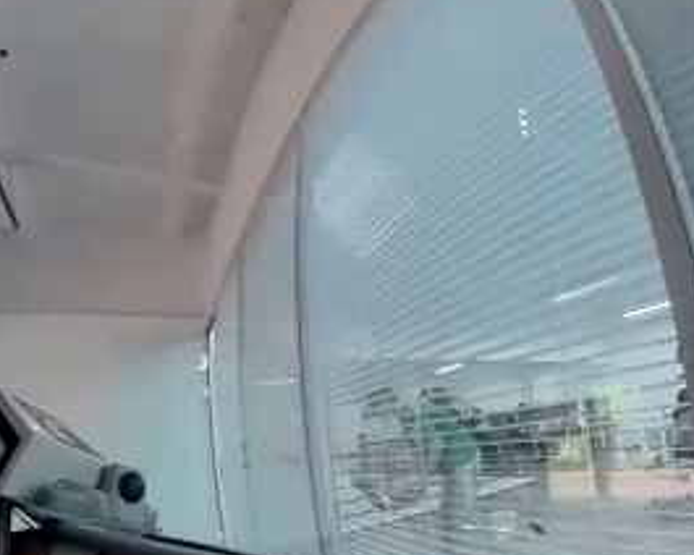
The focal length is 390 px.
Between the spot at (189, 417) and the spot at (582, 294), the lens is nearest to the spot at (582, 294).
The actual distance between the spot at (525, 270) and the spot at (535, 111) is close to 26.8 centimetres.
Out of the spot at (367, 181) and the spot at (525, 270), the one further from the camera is the spot at (367, 181).
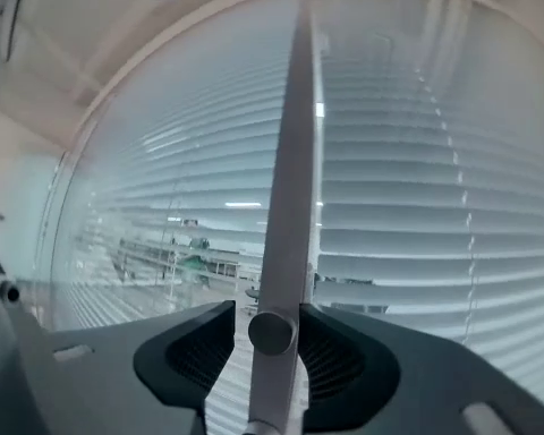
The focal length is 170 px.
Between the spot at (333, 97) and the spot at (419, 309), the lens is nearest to the spot at (419, 309).
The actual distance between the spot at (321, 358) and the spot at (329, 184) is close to 14.7 centimetres.
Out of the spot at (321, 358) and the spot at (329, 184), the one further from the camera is the spot at (329, 184).
